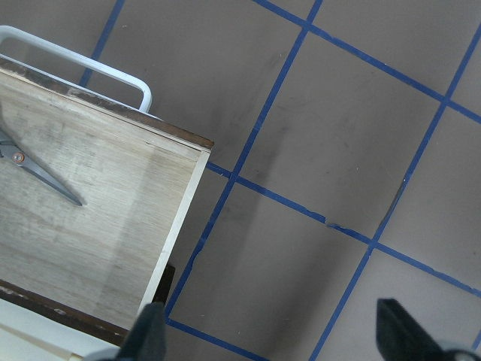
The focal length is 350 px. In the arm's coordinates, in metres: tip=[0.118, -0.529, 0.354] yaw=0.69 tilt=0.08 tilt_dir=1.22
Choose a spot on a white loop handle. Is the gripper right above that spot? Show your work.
White loop handle: pixel (7, 31)
Spot straight below the gripper: (234, 207)
Error right in the picture ~ -0.225 m
Error up in the picture ~ 0.200 m
Picture right, in the arm's axes = (cos(yaw), sin(yaw)) = (cos(0.69), sin(0.69)) = (0.771, 0.637)
Picture up, in the arm's axes = (-sin(yaw), cos(yaw)) = (-0.637, 0.771)
Move = error right * picture right + error up * picture up = -0.225 * (0.771, 0.637) + 0.200 * (-0.637, 0.771) = (-0.301, 0.011) m
Goal = tip + move = (0.118, -0.529) + (-0.301, 0.011) = (-0.183, -0.518) m
Distance to move = sqrt((-0.301)**2 + 0.011**2) = 0.301 m
Lined up (within 0.02 m)? 0.301 >= 0.02, so no
